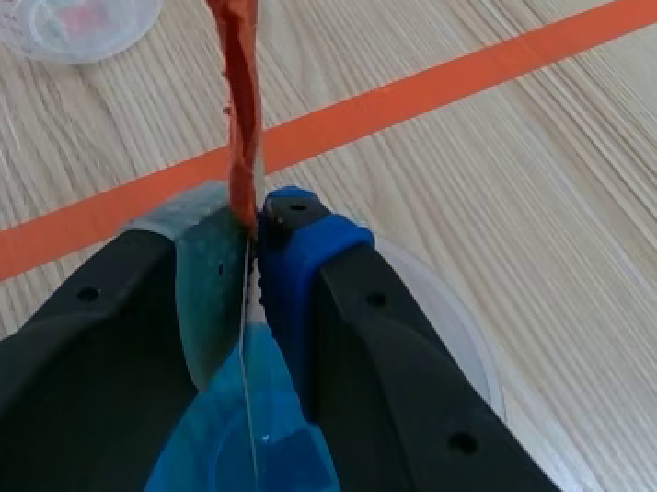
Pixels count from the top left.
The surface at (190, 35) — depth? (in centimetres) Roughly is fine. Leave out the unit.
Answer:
32
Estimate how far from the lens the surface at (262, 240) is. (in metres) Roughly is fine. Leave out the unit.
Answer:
0.13
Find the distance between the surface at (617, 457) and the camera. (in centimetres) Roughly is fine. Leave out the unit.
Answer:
25
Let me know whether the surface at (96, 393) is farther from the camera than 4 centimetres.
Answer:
Yes.
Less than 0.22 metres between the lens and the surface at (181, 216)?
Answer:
Yes.
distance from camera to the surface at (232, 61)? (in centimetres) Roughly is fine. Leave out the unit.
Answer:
11
